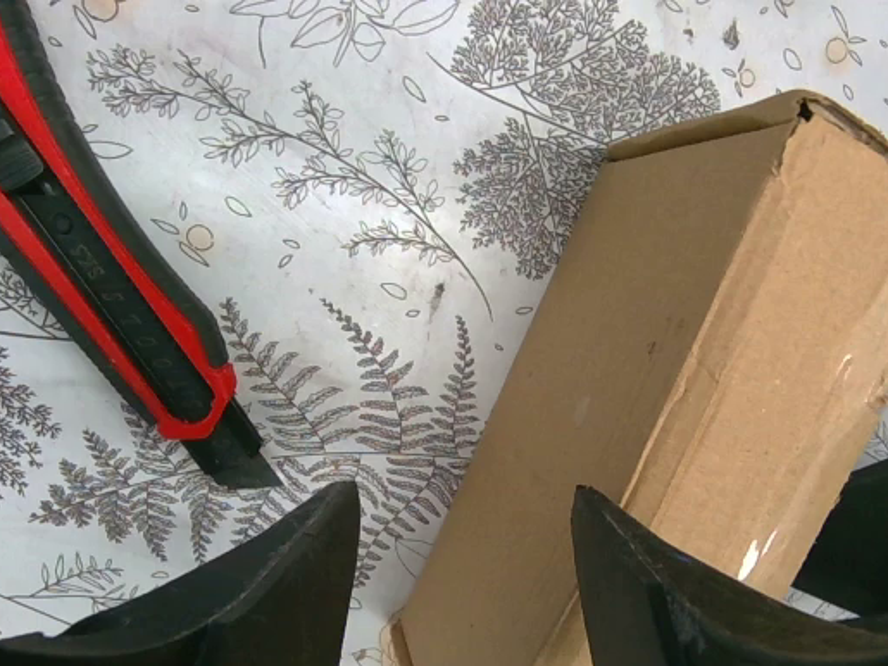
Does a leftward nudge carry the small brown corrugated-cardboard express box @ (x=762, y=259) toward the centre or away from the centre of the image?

toward the centre

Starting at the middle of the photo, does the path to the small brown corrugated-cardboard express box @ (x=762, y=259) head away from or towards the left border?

away from

